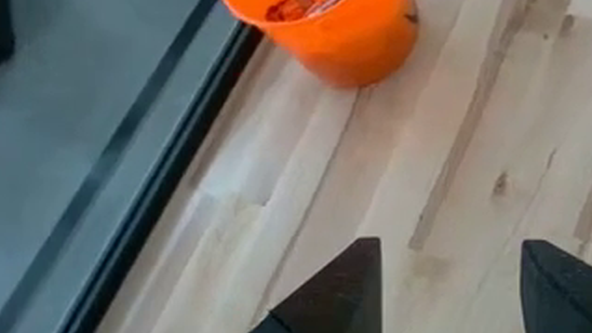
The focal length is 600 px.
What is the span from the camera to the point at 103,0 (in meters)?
2.243

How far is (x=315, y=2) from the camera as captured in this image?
0.479 meters

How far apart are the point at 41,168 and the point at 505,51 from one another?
6.011 feet

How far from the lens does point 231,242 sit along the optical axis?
1.695 feet

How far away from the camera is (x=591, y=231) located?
1.252 ft

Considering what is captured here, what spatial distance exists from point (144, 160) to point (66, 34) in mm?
708

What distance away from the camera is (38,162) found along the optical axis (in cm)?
205.0

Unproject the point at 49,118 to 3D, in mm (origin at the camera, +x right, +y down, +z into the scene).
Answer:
(-787, -159, 2117)

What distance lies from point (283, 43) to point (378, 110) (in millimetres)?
96

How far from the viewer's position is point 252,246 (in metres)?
0.506

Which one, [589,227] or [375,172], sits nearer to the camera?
[589,227]

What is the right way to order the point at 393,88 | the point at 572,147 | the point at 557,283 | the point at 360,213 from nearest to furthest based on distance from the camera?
the point at 557,283
the point at 572,147
the point at 360,213
the point at 393,88

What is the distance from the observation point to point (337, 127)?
1.686ft

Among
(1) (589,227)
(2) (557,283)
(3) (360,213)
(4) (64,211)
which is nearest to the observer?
(2) (557,283)

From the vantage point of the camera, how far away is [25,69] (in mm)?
2280

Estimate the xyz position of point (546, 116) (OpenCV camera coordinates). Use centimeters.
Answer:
(18.8, -3.8, 43.0)

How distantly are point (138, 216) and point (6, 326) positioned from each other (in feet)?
4.884

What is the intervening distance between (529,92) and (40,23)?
2.245 meters

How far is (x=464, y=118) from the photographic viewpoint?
462 millimetres

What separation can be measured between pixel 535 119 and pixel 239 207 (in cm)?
25.5

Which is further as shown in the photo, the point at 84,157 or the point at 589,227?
the point at 84,157

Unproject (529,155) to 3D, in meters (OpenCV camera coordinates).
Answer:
(0.172, -0.008, 0.424)

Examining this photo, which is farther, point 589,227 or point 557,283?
point 589,227
